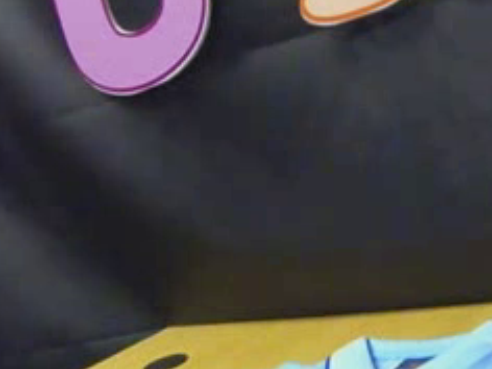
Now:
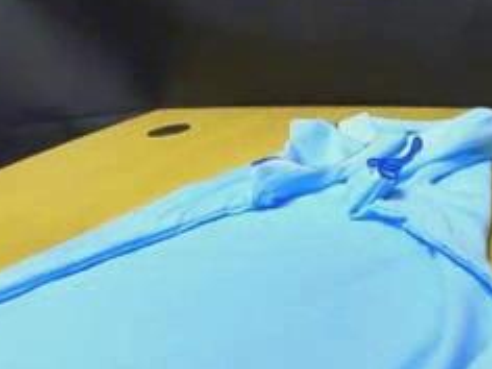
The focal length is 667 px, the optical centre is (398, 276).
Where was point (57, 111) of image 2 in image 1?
[69, 334]
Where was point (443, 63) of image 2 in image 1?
[454, 258]
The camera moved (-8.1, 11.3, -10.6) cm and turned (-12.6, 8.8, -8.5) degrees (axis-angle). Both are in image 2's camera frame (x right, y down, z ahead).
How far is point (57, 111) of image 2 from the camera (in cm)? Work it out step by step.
In image 1: (69, 334)
Lens distortion: too large to triangulate
Depth by eye ~ 89.0 cm
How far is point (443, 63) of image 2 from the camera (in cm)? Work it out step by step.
In image 1: (454, 258)
Lens distortion: too large to triangulate
Depth by eye ~ 73.7 cm
